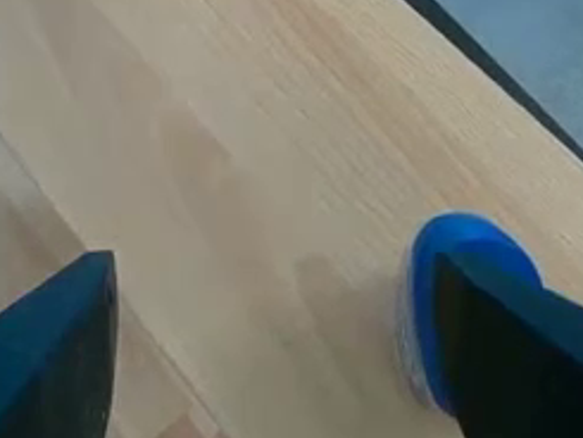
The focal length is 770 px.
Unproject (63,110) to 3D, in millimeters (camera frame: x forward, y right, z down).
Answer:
(370, -114, -54)

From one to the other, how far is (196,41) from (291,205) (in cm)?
9.8

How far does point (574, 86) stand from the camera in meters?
1.404

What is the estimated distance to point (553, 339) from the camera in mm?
81

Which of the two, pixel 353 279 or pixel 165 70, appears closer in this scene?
pixel 353 279

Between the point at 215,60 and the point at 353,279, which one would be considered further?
the point at 215,60

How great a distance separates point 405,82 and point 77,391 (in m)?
0.309

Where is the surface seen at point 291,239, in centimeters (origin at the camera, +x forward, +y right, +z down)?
(35.1, -0.1, 0.8)

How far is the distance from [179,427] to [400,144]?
0.229 m

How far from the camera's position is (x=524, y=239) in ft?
1.144

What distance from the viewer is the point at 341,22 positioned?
0.380 meters

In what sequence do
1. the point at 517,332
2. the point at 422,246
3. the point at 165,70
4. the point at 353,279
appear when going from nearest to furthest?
1. the point at 517,332
2. the point at 422,246
3. the point at 353,279
4. the point at 165,70

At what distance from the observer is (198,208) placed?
13.99 inches

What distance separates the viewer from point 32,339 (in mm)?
75

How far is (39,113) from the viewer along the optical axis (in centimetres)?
37.0

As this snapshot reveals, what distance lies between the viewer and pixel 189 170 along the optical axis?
361 millimetres

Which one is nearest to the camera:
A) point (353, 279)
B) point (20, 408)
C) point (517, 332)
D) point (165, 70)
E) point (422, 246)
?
point (20, 408)

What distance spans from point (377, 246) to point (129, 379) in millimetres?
211

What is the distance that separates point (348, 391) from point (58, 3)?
24.1cm

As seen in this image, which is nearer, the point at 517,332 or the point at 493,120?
the point at 517,332

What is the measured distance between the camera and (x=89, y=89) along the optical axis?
1.222 feet

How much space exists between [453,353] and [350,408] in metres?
0.237

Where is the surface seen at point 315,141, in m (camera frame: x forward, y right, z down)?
(0.363, 0.010, -0.037)
